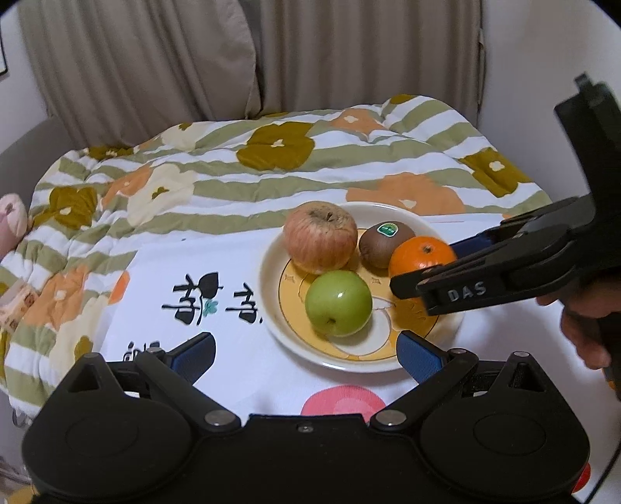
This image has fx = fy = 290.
If you listed the objects in the order a Hebrew reader scans a line, which comes first, the red apple @ 320,237 or the orange @ 421,256?
the orange

Would the NumPy slice img[:, img.shape[1] // 2:] include the orange @ 421,256?
yes

If the goal is to get the cloth @ 155,295 nearer the photo's vertical midline, should I tap its left or right side?
left

